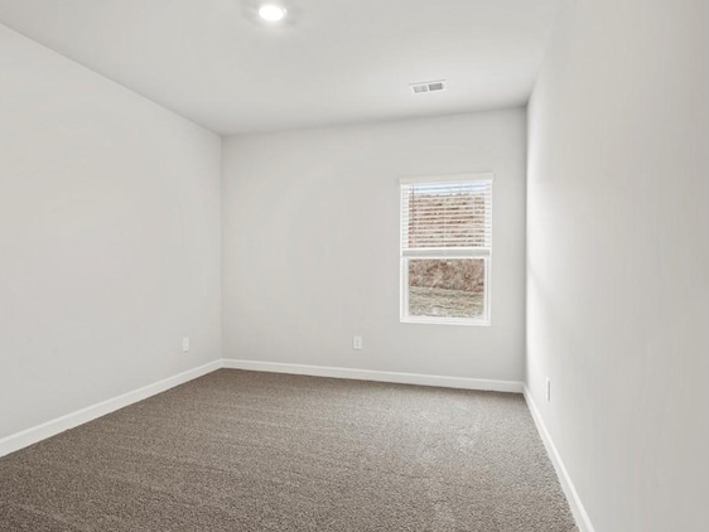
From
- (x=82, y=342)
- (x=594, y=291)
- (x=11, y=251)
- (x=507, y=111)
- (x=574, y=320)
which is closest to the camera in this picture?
(x=594, y=291)

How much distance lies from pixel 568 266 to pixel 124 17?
279 cm

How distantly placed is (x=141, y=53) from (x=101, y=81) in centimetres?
57

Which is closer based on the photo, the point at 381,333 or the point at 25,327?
the point at 25,327

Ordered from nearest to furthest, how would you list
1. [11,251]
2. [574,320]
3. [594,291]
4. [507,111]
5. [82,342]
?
[594,291]
[574,320]
[11,251]
[82,342]
[507,111]

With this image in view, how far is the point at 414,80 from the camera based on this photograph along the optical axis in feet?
11.5

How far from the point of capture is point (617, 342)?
1546mm

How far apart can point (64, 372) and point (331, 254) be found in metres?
2.48

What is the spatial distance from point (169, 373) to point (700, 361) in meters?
4.04

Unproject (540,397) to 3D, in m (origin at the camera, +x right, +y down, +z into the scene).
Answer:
(1.26, 0.90, 3.15)

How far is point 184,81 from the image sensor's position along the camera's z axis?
3498mm

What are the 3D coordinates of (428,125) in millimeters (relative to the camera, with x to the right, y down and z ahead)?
(684, -1310, 4337)

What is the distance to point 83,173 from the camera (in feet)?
10.6

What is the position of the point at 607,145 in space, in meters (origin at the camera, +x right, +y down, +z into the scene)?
(0.89, -0.42, 1.66)

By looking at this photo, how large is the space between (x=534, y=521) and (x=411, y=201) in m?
2.98

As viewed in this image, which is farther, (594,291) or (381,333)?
(381,333)

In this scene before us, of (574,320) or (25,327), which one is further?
(25,327)

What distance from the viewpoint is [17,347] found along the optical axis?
2.74m

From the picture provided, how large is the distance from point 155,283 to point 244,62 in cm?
199

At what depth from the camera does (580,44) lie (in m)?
2.09

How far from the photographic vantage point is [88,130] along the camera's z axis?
3.26 meters

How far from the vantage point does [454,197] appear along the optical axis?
4336 millimetres

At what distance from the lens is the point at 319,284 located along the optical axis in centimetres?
464
